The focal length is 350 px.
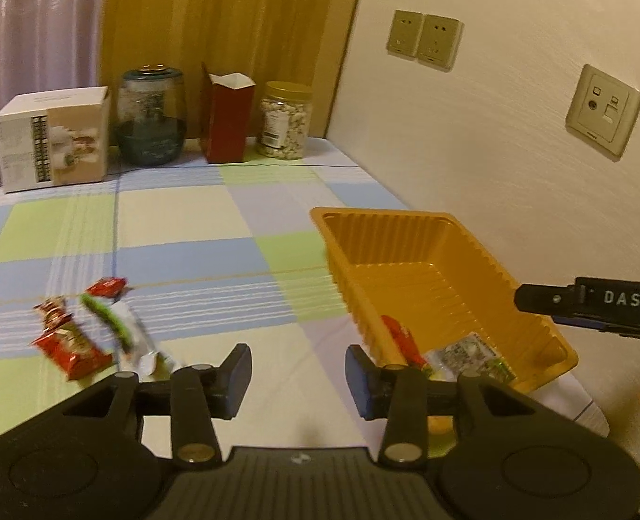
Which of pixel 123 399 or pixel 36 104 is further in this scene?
pixel 36 104

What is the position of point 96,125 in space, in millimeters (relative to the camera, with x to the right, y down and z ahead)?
(-324, -200, 416)

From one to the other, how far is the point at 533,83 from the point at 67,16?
1.471m

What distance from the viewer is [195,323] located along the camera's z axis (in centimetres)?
30.9

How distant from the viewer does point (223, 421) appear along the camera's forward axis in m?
0.239

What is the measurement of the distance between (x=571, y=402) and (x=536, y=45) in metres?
0.438

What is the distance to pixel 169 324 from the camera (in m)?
0.299

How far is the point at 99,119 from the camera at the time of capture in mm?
414

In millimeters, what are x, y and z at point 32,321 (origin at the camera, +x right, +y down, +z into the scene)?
(-273, 58, 251)

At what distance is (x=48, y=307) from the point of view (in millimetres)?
255

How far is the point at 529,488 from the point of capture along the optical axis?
0.044 m

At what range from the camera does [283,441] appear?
0.776ft

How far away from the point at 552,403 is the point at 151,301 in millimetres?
440

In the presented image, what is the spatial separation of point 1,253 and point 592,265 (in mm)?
705

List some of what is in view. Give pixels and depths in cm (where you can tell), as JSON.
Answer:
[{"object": "red packet", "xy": [402, 340]}, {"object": "pale printed packet", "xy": [468, 357], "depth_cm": 31.0}]

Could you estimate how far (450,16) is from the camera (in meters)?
0.434

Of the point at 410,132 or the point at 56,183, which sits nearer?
the point at 56,183

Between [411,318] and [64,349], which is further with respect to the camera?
[411,318]
